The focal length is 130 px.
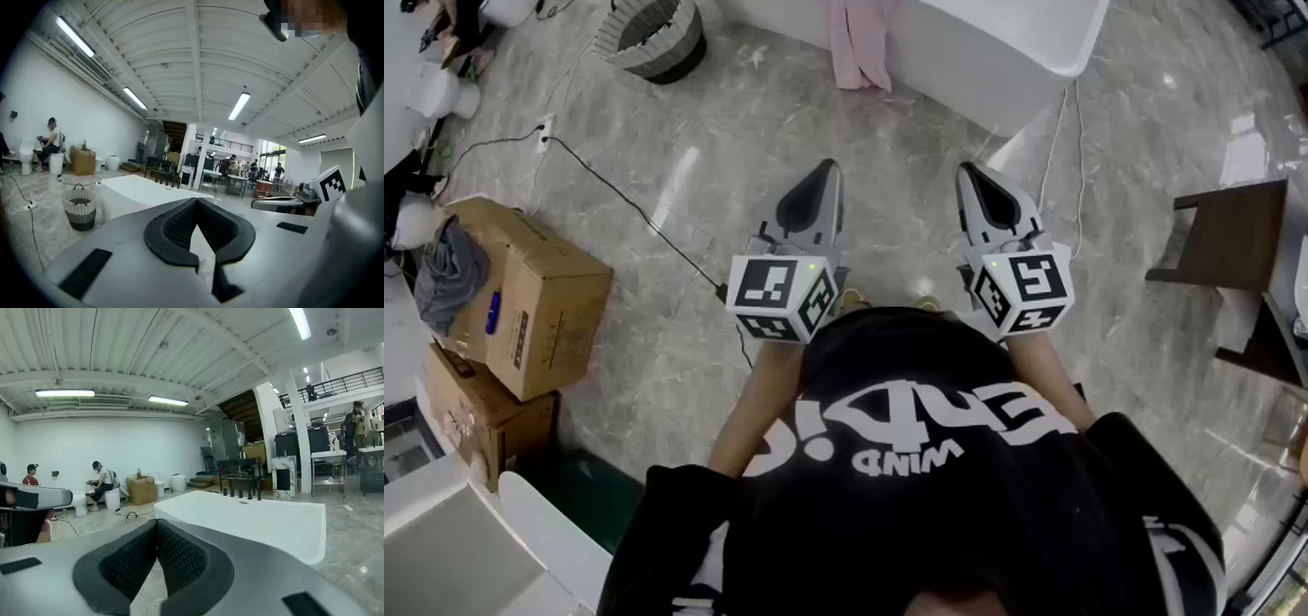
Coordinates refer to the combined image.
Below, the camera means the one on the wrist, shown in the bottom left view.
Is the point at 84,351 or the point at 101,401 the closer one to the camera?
the point at 84,351

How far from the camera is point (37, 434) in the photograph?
1.91 m

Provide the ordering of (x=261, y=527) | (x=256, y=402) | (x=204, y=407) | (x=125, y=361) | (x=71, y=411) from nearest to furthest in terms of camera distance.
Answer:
(x=261, y=527) < (x=125, y=361) < (x=71, y=411) < (x=256, y=402) < (x=204, y=407)

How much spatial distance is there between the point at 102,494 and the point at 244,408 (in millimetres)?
4911

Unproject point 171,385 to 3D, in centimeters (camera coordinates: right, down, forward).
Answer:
(-42.2, -180.6, 285.3)

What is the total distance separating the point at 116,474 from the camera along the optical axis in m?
3.36

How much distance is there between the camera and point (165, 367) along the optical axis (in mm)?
2260

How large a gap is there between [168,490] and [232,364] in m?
3.90

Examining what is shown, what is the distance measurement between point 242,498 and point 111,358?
280.7cm

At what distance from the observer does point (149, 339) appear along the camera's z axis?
1498 millimetres

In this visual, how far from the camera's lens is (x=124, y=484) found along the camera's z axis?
11.432ft

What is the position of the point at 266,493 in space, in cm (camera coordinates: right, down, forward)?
(176.3, 73.4, 306.0)

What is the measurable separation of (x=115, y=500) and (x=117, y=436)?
6.156 feet

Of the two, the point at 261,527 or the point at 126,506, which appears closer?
the point at 261,527

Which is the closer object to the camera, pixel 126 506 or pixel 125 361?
pixel 125 361

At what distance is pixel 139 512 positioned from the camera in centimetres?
253.4

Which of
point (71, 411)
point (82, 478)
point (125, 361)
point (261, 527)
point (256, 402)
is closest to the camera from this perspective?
point (261, 527)

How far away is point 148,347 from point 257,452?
3.35 m

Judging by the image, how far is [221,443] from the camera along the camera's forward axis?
652.3cm

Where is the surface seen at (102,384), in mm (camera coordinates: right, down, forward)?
(-1847, -1708, 2152)

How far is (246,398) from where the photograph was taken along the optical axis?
391.1cm

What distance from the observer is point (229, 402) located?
14.148ft

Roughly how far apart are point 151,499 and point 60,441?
2908 mm
